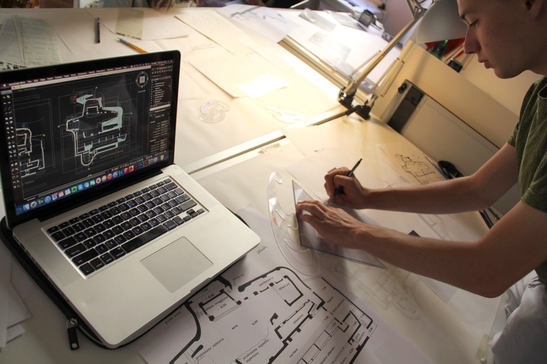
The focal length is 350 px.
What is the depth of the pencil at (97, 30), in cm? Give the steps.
Edges: (97, 17), (97, 43)
Physical span across the line of sight ≈ 9.1 cm
Apparent span = 43 - 17 = 26 px
Distance from the camera = focal length × physical span / apparent span = 350 × 9.1 / 26 = 122.5 cm
